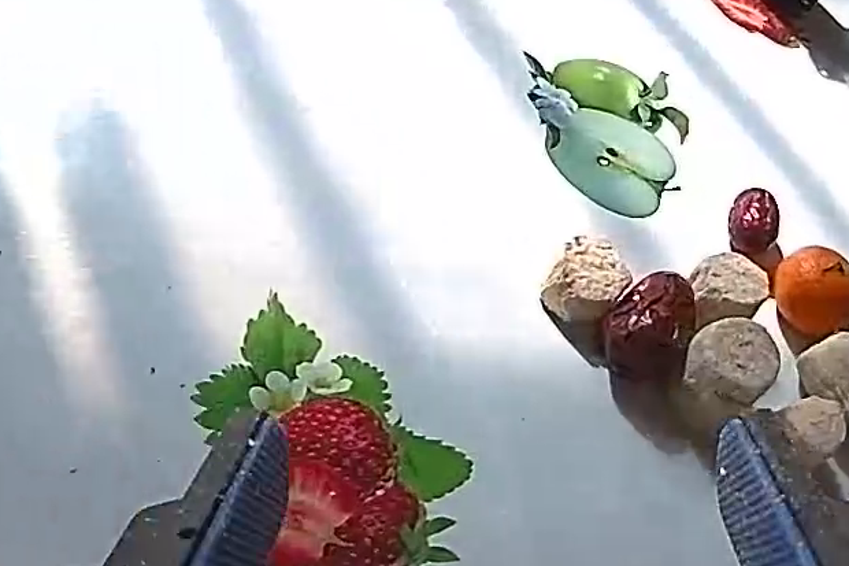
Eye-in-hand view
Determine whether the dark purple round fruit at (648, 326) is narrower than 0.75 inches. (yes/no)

no

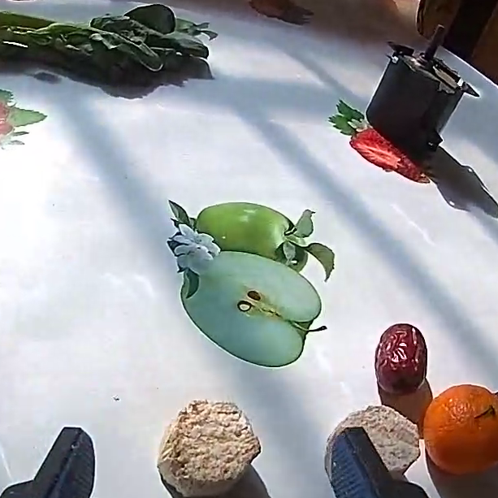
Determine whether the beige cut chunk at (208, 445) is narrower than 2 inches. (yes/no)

yes

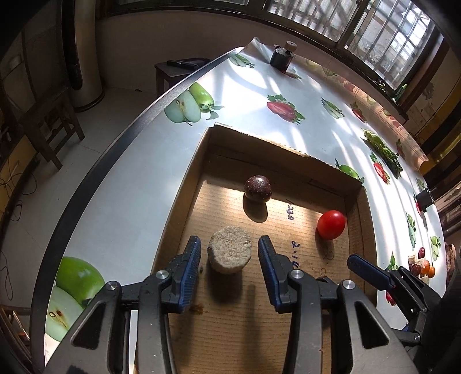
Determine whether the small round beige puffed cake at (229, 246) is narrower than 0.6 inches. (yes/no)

no

